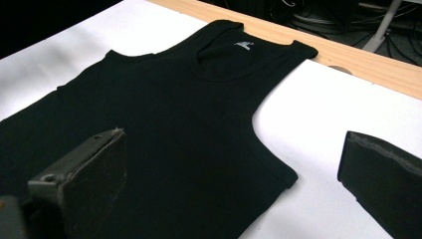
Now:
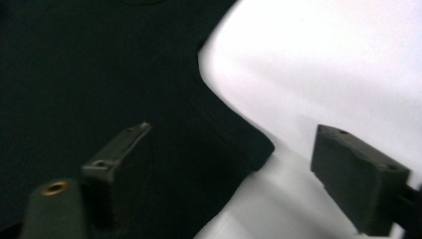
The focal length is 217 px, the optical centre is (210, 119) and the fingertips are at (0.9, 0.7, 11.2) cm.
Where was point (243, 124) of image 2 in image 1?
[281, 165]
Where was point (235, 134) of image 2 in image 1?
[277, 168]
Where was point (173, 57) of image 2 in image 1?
[236, 119]
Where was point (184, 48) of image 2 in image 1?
[243, 114]
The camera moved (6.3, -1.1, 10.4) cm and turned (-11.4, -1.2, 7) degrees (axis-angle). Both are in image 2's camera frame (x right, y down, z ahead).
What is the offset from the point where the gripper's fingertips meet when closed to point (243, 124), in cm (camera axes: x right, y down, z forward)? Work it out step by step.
Match in image 1: (281, 165)
Lens distortion: small
Corrected for the turn = (281, 165) rotated by (11.4, 1.2, -7) degrees = (287, 112)
Disparity in x = 287 − 243 = 44 px
Pixels from centre = 287 − 210 = 77 px
Depth = (focal length × move right − pixels from centre × move ahead) ÷ disparity = (217 × 6.3 − 77 × 10.4) ÷ 44 = (1367.1 − 800.8) ÷ 44 = 566.3 ÷ 44 = 12.9 cm
Right of the camera = (x − centre x) × depth ÷ focal length = (243 − 210) × 12.9 ÷ 217 = 2.0 cm
Down from the camera = (y − centre y) × depth ÷ focal length = (124 − 119) × 12.9 ÷ 217 = 0.3 cm
Offset = (right, down, depth) − fingertips = (2.0, 0.3, 12.9) − (0.9, 0.7, 11.2) = (1.1, -0.4, 1.7) cm
Would closing now pinch that exact spot? no
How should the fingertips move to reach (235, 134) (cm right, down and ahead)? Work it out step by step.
Match in image 1: (277, 168)
Lens distortion: small
Corrected for the turn = (277, 168) rotated by (11.4, 1.2, -7) degrees = (283, 116)
Disparity in x = 283 − 235 = 48 px
Pixels from centre = 283 − 210 = 73 px
Depth = (focal length × move right − pixels from centre × move ahead) ÷ disparity = (217 × 6.3 − 73 × 10.4) ÷ 48 = (1367.1 − 759.2) ÷ 48 = 607.9 ÷ 48 = 12.7 cm
Right of the camera = (x − centre x) × depth ÷ focal length = (235 − 210) × 12.7 ÷ 217 = 1.5 cm
Down from the camera = (y − centre y) × depth ÷ focal length = (134 − 119) × 12.7 ÷ 217 = 0.9 cm
Offset = (right, down, depth) − fingertips = (1.5, 0.9, 12.7) − (0.9, 0.7, 11.2) = (0.6, 0.2, 1.5) cm
Would closing now pinch that exact spot? maybe
